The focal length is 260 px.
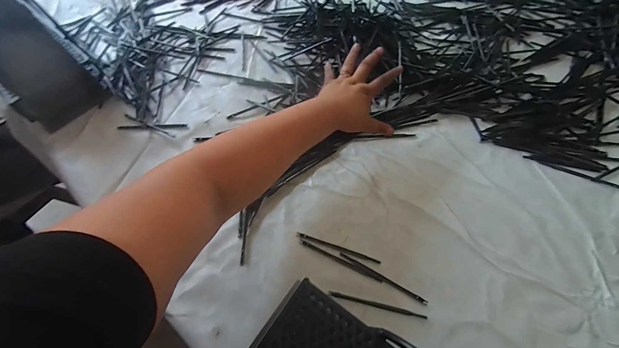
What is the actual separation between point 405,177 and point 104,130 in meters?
0.58

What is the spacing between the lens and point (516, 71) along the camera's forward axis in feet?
1.91

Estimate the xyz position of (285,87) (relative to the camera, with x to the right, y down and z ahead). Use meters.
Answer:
(-0.051, -0.188, 0.567)

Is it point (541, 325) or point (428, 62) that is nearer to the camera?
point (541, 325)

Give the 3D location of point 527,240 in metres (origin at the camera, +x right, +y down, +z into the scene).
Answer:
(0.337, 0.102, 0.401)

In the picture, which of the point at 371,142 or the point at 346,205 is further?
the point at 371,142

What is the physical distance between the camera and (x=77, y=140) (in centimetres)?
49.4

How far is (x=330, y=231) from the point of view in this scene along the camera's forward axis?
41.6 centimetres

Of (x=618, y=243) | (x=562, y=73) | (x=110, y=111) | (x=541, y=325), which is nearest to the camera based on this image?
(x=541, y=325)

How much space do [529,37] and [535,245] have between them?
0.53 meters

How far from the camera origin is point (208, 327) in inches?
13.85

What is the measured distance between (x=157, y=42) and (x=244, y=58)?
8.42 inches

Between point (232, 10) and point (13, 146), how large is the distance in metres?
0.57

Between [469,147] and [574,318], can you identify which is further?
[469,147]

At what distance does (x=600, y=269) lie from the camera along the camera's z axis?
0.38 m

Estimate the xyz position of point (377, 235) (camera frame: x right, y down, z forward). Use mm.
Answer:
(107, 97, 408)

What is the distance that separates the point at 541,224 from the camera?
1.354 ft

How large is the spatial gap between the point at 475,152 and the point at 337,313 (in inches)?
15.22

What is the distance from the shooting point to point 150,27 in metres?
0.65

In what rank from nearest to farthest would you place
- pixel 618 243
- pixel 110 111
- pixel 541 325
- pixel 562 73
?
pixel 541 325, pixel 618 243, pixel 110 111, pixel 562 73

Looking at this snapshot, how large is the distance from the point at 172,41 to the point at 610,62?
39.09 inches

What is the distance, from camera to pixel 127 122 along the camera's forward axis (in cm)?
51.3

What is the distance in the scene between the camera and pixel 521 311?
35.2 centimetres
